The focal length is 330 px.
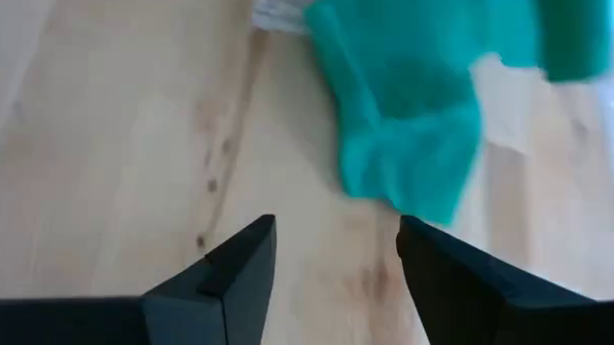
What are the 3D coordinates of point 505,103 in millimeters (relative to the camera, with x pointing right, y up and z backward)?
(156, 55, -259)

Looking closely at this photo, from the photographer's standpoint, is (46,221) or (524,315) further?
(46,221)

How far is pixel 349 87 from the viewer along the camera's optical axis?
18.8 centimetres

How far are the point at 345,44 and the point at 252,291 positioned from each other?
0.494ft

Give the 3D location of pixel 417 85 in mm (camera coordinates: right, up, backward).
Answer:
(63, 50, -190)

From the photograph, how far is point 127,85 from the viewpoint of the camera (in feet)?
0.517

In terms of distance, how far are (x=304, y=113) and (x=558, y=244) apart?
0.729 feet

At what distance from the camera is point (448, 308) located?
7.6 centimetres

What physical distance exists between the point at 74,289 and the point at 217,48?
13.0 centimetres

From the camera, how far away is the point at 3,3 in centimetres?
14.5

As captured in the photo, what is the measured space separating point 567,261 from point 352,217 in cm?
18.9

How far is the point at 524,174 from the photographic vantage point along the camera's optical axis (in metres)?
0.252

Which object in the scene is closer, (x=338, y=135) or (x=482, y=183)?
(x=338, y=135)

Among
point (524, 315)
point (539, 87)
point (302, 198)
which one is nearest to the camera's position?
point (524, 315)

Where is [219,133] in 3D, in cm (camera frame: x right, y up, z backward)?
(-4.4, 2.0, -17.0)

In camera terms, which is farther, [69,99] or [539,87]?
[539,87]

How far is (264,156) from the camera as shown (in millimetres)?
177

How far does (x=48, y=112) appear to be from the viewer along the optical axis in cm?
14.4

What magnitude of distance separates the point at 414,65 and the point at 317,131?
0.217 ft

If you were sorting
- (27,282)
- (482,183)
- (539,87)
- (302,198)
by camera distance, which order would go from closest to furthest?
(27,282) → (302,198) → (482,183) → (539,87)

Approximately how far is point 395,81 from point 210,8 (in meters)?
0.110

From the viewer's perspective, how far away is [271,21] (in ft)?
0.635

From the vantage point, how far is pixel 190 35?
0.571 ft
